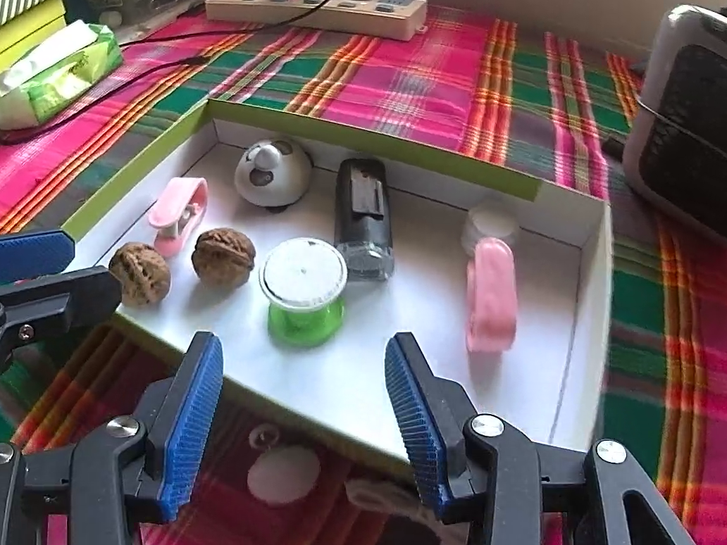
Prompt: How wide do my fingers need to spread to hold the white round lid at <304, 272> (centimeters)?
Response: Best guess: 3.4 cm.

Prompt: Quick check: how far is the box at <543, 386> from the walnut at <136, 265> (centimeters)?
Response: 18.2 cm

